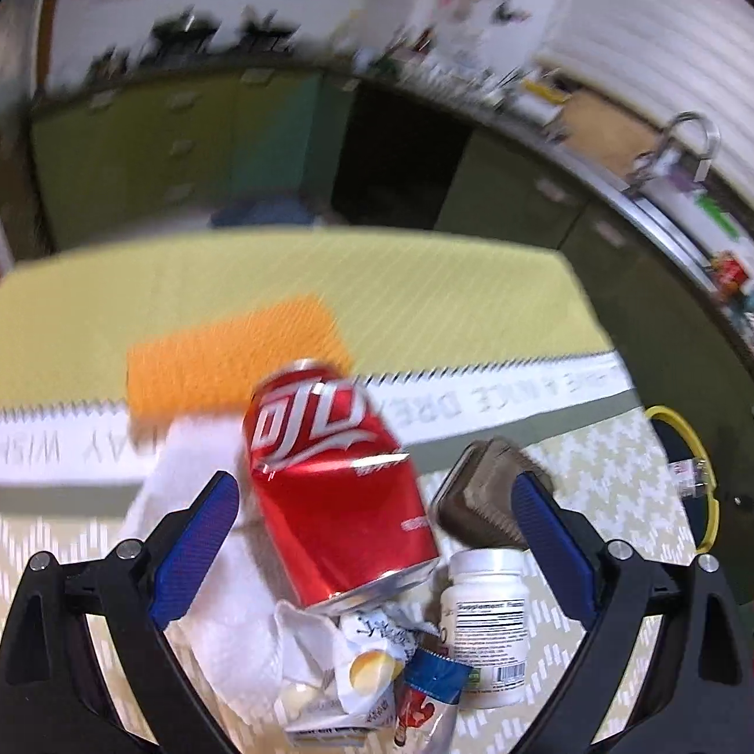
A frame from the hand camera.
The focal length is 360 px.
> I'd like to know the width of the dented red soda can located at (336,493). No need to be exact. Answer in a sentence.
I'd say 3 in.
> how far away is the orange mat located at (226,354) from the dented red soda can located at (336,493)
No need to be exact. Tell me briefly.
Close to 4 in.
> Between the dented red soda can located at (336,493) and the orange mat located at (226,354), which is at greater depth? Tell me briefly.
the orange mat
